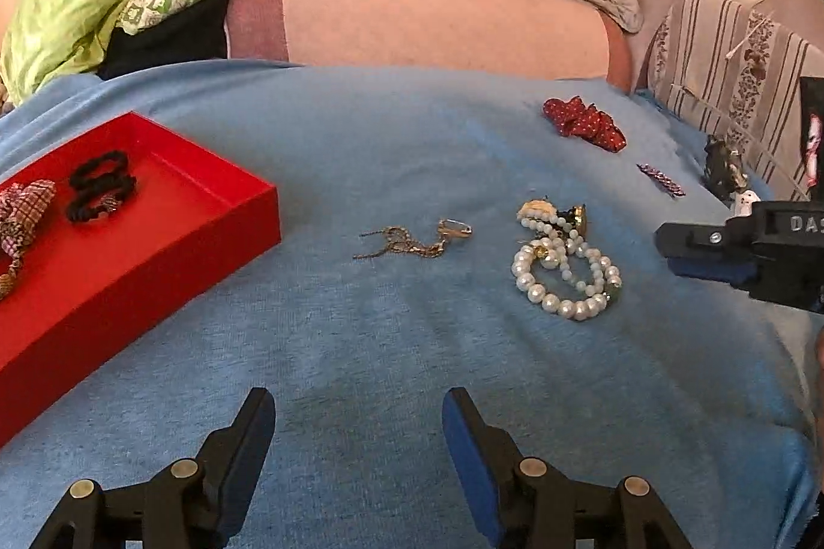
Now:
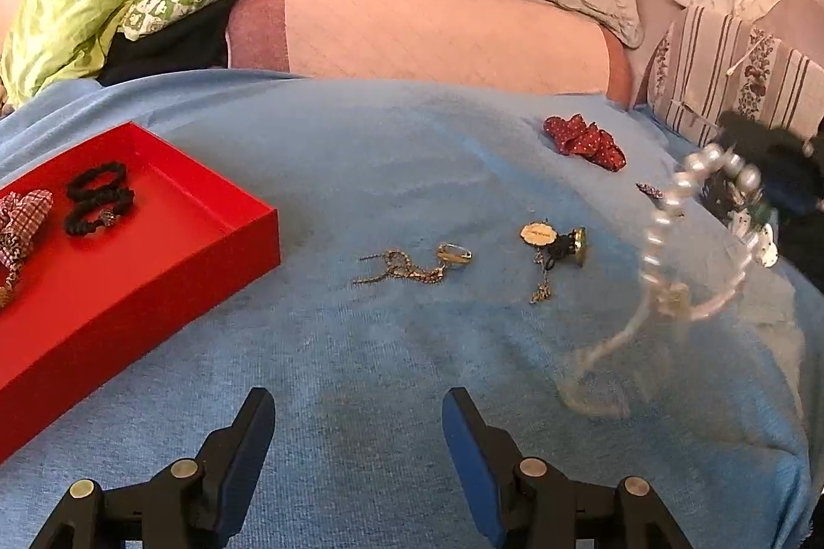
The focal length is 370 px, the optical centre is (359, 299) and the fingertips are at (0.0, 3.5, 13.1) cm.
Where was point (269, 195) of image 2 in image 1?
[270, 176]
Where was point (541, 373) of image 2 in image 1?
[544, 343]
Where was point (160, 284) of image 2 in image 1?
[161, 263]
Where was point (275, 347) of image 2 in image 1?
[276, 320]
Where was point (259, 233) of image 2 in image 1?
[260, 211]
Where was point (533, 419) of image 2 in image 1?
[536, 388]
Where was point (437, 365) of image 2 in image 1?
[439, 334]
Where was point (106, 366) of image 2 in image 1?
[107, 344]
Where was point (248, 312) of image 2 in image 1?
[249, 287]
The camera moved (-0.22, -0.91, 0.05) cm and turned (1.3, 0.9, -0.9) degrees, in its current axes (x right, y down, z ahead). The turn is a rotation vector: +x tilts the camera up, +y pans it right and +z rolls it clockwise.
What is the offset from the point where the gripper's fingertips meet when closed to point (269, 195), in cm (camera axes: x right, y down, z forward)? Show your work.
Same point in image 1: (270, 176)
Lens distortion: too large to triangulate
Estimated depth ≈ 24.7 cm
Right of the camera ≈ -6.4 cm
Down from the camera ≈ -7.3 cm
Offset = (right, down, depth) - fingertips = (-6.4, -7.3, 24.7) - (0.0, 3.5, 13.1) = (-6.4, -10.8, 11.6) cm
Would closing now pinch that exact spot? no
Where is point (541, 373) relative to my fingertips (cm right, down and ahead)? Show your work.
Same point in image 1: (544, 343)
Lens distortion: too large to triangulate
Estimated depth ≈ 15.5 cm
Right of the camera ≈ 8.5 cm
Down from the camera ≈ 3.4 cm
Offset = (right, down, depth) - fingertips = (8.5, 3.4, 15.5) - (0.0, 3.5, 13.1) = (8.5, -0.1, 2.4) cm
Would closing now pinch that exact spot? no
